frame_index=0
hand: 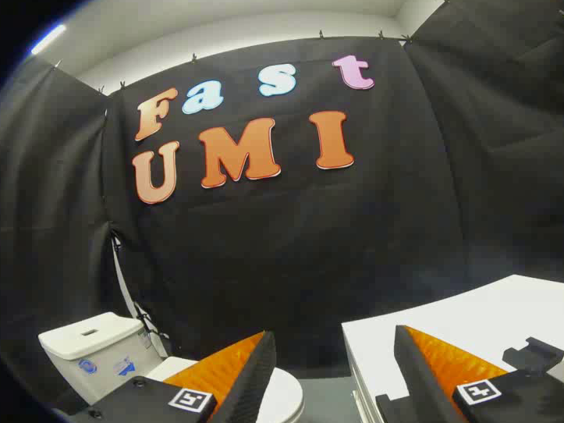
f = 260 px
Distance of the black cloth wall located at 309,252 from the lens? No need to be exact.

1.2 meters

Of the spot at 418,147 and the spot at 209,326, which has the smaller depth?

the spot at 418,147

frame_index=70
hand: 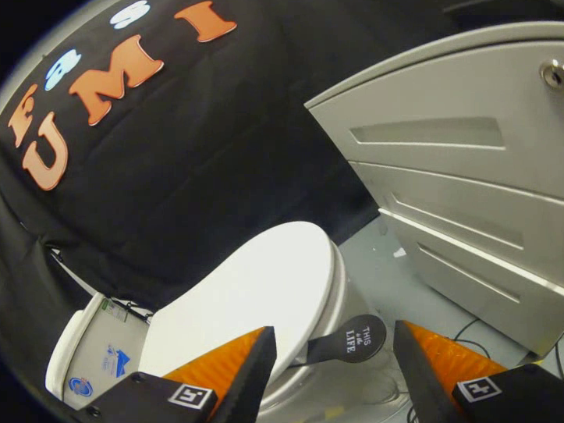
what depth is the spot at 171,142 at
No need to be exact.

1.0 meters

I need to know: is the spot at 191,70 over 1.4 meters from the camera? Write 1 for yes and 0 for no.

0

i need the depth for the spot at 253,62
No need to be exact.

0.9 meters

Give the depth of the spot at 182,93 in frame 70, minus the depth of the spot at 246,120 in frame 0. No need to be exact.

-0.4 meters

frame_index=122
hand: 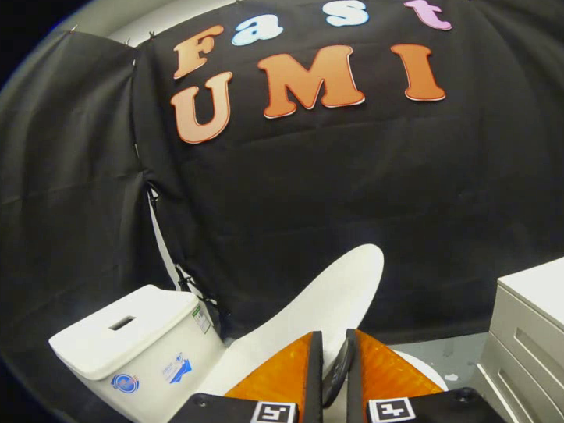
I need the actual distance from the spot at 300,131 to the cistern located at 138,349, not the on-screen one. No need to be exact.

1.0 meters

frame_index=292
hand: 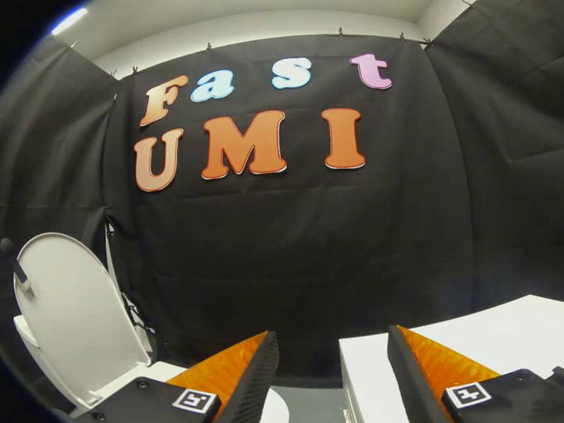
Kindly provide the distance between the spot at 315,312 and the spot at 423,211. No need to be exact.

0.7 meters

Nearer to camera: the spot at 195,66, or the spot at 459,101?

the spot at 459,101

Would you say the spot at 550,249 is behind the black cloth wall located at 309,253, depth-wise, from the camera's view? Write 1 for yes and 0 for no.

0

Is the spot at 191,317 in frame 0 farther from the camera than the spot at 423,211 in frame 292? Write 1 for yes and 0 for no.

1

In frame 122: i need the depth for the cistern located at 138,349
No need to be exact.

0.3 meters

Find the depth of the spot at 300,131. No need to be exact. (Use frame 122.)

1.0 meters

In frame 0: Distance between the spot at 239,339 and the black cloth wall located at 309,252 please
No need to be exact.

0.7 meters

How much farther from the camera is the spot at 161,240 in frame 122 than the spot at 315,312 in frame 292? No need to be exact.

0.2 meters

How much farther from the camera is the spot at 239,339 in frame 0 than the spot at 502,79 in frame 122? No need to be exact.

0.6 meters

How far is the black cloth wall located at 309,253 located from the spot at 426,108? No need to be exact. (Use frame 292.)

1.0 meters

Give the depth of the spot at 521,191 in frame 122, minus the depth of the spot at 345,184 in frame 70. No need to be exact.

-0.5 meters

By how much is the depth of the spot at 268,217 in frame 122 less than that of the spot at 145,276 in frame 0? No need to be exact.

0.3 meters

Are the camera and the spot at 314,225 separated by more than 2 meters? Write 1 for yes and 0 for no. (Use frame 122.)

0

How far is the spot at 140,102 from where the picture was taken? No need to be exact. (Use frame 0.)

1.5 meters

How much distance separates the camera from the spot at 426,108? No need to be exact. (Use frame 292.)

1.1 meters

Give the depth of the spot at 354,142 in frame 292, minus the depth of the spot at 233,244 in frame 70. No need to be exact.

-0.2 meters

